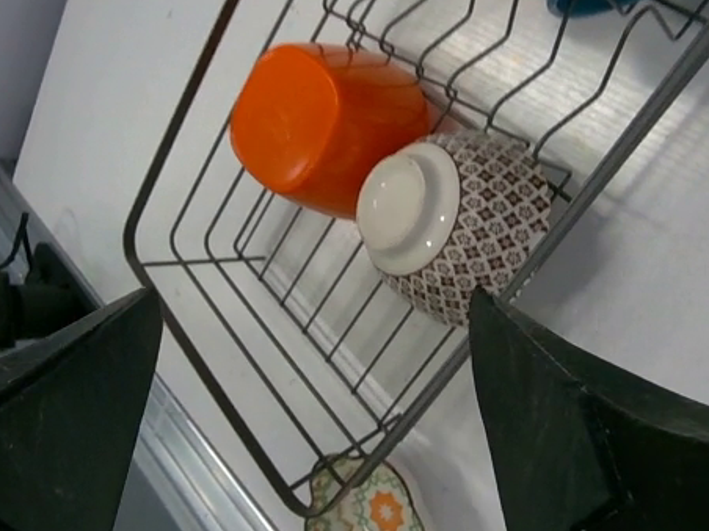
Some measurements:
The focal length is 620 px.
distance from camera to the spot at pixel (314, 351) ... 48 cm
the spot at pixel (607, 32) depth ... 35 cm
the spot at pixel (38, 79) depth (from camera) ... 83 cm
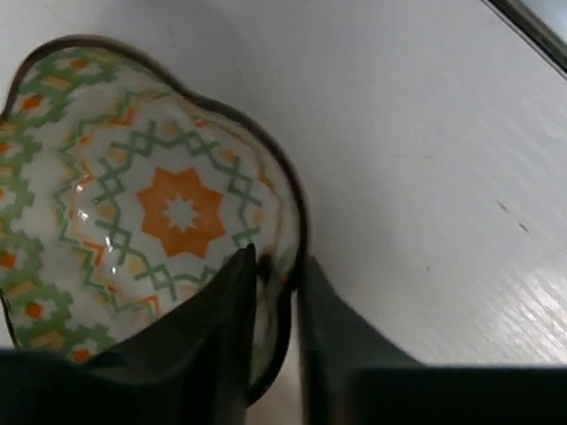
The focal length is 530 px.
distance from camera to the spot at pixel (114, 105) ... 14 cm
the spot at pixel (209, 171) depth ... 15 cm
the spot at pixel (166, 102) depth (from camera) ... 15 cm
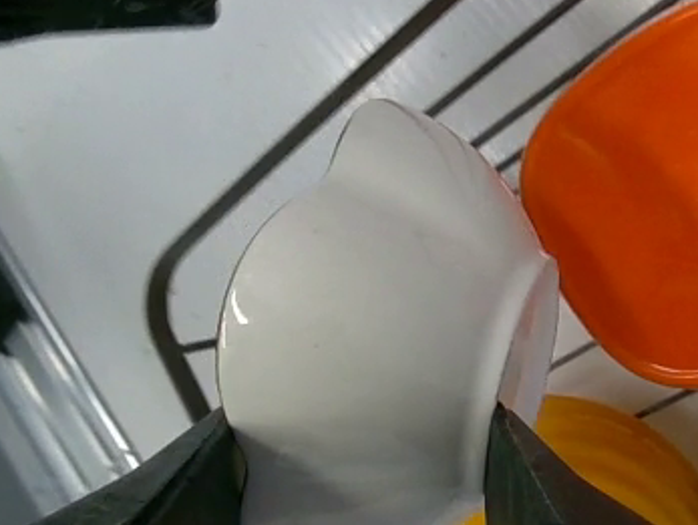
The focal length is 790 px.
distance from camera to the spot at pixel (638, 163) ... 19 cm
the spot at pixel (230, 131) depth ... 38 cm
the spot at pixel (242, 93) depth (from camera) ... 37 cm
